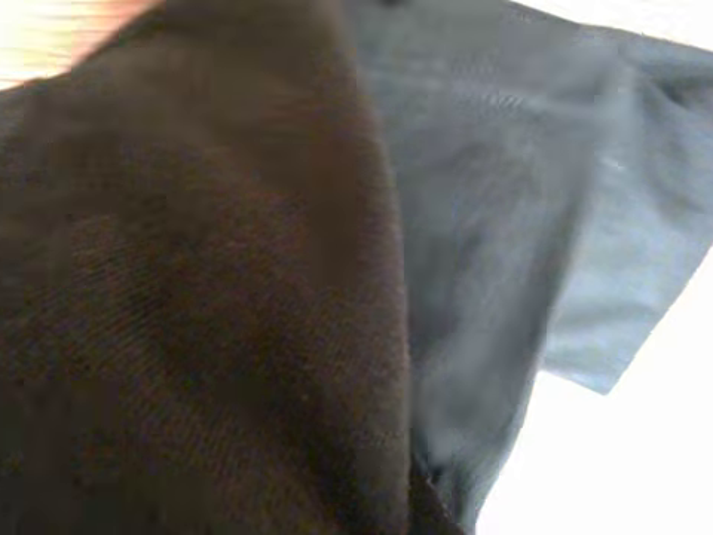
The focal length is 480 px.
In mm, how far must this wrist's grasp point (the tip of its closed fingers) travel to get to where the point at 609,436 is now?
312

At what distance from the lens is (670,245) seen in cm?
24.3

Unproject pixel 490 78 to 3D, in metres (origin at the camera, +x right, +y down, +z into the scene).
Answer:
(0.057, -0.080, 0.204)

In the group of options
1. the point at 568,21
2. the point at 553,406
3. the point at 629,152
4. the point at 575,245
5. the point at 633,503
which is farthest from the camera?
the point at 633,503

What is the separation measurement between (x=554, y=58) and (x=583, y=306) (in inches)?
5.19

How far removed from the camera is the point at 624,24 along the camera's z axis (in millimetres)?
198

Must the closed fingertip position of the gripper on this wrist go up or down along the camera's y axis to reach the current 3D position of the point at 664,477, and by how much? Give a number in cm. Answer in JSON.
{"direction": "down", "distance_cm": 12.7}

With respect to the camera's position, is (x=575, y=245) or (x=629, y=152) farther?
(x=575, y=245)

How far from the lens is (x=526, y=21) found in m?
0.20

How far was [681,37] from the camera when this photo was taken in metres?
0.20

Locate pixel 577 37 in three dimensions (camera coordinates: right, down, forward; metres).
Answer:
(0.091, -0.095, 0.197)

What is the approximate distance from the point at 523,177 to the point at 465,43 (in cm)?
6.5

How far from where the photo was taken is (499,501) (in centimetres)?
37.5

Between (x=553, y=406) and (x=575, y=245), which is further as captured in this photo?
(x=553, y=406)

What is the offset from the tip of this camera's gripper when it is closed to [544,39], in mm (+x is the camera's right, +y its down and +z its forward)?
(78, -128, 103)

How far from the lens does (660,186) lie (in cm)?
22.6

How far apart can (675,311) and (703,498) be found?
0.22 meters

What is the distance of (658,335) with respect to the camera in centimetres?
28.4

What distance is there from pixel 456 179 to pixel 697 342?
19.6 centimetres

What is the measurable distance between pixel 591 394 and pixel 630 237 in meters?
0.12

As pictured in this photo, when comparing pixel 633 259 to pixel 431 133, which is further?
pixel 633 259

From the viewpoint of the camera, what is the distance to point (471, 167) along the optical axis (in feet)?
0.73

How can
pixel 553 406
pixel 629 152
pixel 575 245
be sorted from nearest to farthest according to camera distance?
1. pixel 629 152
2. pixel 575 245
3. pixel 553 406

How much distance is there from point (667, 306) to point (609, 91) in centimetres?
13.1

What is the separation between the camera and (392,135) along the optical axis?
22.0 centimetres

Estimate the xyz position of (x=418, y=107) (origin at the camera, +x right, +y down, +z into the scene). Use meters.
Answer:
(0.027, -0.070, 0.212)
